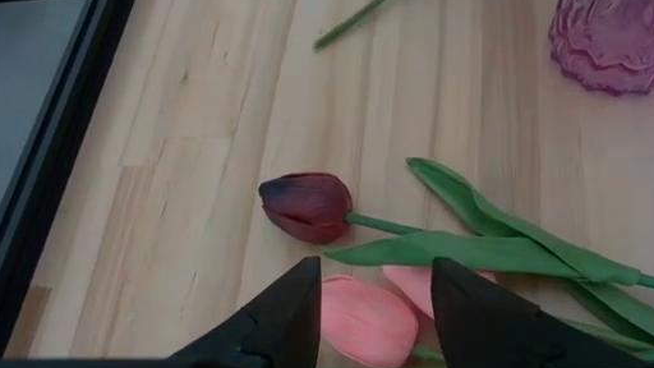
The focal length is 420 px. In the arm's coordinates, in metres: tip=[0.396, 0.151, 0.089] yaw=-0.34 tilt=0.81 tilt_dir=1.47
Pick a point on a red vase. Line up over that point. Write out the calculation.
Red vase: at (639, 22)
Going straight down, the gripper lands at: (410, 320)
Error right in the image ~ 0.108 m
Error up in the image ~ 0.116 m
Image right, in the arm's axes = (cos(yaw), sin(yaw)) = (cos(-0.34), sin(-0.34)) = (0.943, -0.333)
Image up, in the arm's axes = (-sin(yaw), cos(yaw)) = (0.333, 0.943)
Move = error right * image right + error up * image up = 0.108 * (0.943, -0.333) + 0.116 * (0.333, 0.943) = (0.140, 0.073) m
Goal = tip + move = (0.396, 0.151) + (0.140, 0.073) = (0.536, 0.224) m
Distance to move = sqrt(0.140**2 + 0.073**2) = 0.158 m
Already lined up (within 0.02 m)? 0.158 >= 0.02, so no
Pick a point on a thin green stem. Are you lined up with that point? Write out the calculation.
Thin green stem: at (355, 217)
Going straight down, the gripper lands at: (410, 320)
Error right in the image ~ -0.023 m
Error up in the image ~ 0.050 m
Image right, in the arm's axes = (cos(yaw), sin(yaw)) = (cos(-0.34), sin(-0.34)) = (0.943, -0.333)
Image up, in the arm's axes = (-sin(yaw), cos(yaw)) = (0.333, 0.943)
Move = error right * image right + error up * image up = -0.023 * (0.943, -0.333) + 0.050 * (0.333, 0.943) = (-0.005, 0.055) m
Goal = tip + move = (0.396, 0.151) + (-0.005, 0.055) = (0.391, 0.206) m
Distance to move = sqrt((-0.005)**2 + 0.055**2) = 0.055 m
Lined up (within 0.02 m)? 0.055 >= 0.02, so no
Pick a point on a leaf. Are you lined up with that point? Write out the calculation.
Leaf: at (486, 217)
Going straight down, the gripper lands at: (410, 320)
Error right in the image ~ 0.036 m
Error up in the image ~ 0.046 m
Image right, in the arm's axes = (cos(yaw), sin(yaw)) = (cos(-0.34), sin(-0.34)) = (0.943, -0.333)
Image up, in the arm's axes = (-sin(yaw), cos(yaw)) = (0.333, 0.943)
Move = error right * image right + error up * image up = 0.036 * (0.943, -0.333) + 0.046 * (0.333, 0.943) = (0.049, 0.031) m
Goal = tip + move = (0.396, 0.151) + (0.049, 0.031) = (0.445, 0.182) m
Distance to move = sqrt(0.049**2 + 0.031**2) = 0.058 m
Lined up (within 0.02 m)? 0.058 >= 0.02, so no
